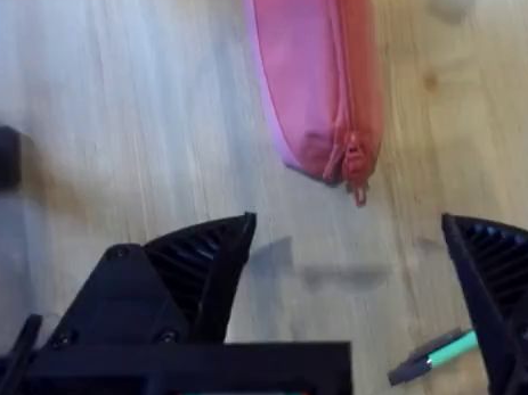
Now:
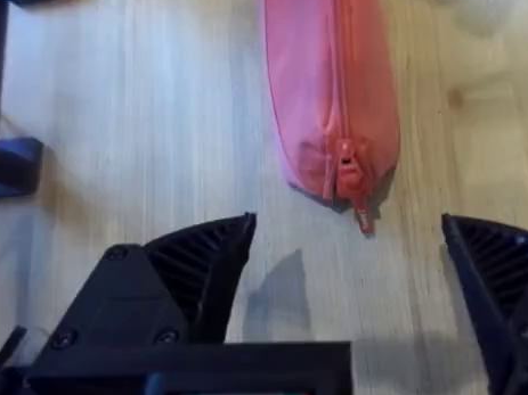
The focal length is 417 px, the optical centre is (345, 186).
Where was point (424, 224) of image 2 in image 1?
[408, 193]
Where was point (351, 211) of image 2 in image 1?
[344, 184]
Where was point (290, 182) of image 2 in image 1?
[287, 162]
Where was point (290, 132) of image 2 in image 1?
[291, 122]
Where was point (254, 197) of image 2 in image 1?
[252, 177]
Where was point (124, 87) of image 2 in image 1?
[103, 70]
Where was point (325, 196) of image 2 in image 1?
[325, 176]
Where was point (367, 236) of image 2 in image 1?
[360, 205]
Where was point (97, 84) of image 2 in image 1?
[71, 68]
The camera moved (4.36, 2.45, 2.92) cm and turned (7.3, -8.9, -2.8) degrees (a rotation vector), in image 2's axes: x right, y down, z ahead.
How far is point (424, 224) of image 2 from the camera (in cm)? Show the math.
Match in image 1: (408, 193)
Lens distortion: small
With the camera's turn undone = (408, 193) rotated by (-7.3, 8.9, 2.8) degrees = (476, 253)
Shift in x = 476 − 424 = 52 px
Pixels from centre = 476 − 345 = 131 px
Depth = (focal length × move right − pixels from centre × move ahead) ÷ shift = (417 × 4.36 − 131 × 2.92) ÷ 52 = (1818.12 − 382.52) ÷ 52 = 1435.6 ÷ 52 = 27.6 cm
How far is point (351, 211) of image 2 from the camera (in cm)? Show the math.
Match in image 1: (344, 184)
Lens distortion: small
With the camera's turn undone = (344, 184) rotated by (-7.3, 8.9, 2.8) degrees = (408, 239)
Shift in x = 408 − 351 = 57 px
Pixels from centre = 408 − 345 = 63 px
Depth = (focal length × move right − pixels from centre × move ahead) ÷ shift = (417 × 4.36 − 63 × 2.92) ÷ 57 = (1818.12 − 183.96) ÷ 57 = 1634.16 ÷ 57 = 28.7 cm
